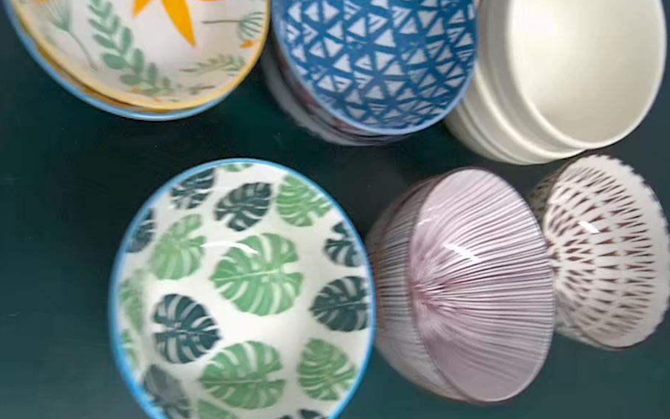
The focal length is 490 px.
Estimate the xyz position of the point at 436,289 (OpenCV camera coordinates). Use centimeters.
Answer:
(5.8, 4.7, 31.7)

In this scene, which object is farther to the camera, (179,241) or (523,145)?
(523,145)

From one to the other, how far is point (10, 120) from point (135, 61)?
0.07 metres

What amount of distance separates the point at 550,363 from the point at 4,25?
40.7 centimetres

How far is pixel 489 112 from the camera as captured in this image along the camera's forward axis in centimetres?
31.5

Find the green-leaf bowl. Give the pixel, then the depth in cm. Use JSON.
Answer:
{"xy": [241, 306], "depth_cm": 25.4}

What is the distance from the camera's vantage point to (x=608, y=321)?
0.35 m

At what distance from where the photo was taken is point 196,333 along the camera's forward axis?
0.782 ft

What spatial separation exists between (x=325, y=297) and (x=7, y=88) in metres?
0.19

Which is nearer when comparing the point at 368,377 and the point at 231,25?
the point at 231,25

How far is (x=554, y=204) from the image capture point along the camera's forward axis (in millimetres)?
345

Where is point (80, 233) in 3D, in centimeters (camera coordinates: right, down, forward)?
(-13.3, 1.1, 23.6)

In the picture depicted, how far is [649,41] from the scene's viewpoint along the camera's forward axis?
1.134 ft

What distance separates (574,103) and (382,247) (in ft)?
0.53

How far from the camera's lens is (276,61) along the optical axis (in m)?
0.25

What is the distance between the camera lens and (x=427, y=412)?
32.8 centimetres

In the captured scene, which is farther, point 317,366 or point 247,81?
point 247,81

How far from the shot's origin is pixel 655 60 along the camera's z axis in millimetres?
346
